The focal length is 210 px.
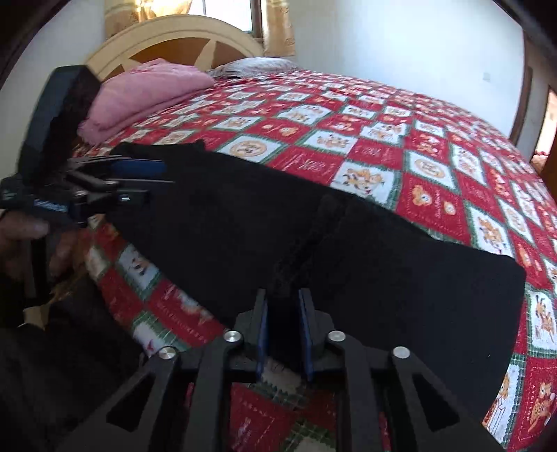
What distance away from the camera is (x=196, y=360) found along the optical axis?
0.064 m

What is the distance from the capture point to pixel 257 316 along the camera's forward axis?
9.0 centimetres

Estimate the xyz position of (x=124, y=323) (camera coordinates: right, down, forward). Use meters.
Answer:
(-0.151, 0.081, 0.154)

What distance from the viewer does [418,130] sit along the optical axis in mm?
364

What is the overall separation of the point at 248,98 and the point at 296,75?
2.140 ft

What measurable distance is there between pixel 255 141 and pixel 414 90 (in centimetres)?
221.1

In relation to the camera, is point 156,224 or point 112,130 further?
point 112,130

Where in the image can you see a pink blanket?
(146,94)

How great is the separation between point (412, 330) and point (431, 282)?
0.119ft

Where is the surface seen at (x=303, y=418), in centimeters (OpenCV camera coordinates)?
(1.5, 11.7, 10.3)

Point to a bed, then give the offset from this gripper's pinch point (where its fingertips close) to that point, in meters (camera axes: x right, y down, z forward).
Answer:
[435, 146], offset (0.310, -0.224, 0.187)

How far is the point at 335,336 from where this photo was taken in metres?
0.074

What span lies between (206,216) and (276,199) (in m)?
0.069

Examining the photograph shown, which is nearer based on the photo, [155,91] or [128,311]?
[128,311]

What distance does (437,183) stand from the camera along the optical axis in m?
0.229

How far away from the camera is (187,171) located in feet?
0.787

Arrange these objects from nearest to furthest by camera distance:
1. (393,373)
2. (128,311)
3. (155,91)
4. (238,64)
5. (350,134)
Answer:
1. (393,373)
2. (128,311)
3. (350,134)
4. (155,91)
5. (238,64)

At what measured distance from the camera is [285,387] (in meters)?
0.118

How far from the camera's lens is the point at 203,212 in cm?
19.9
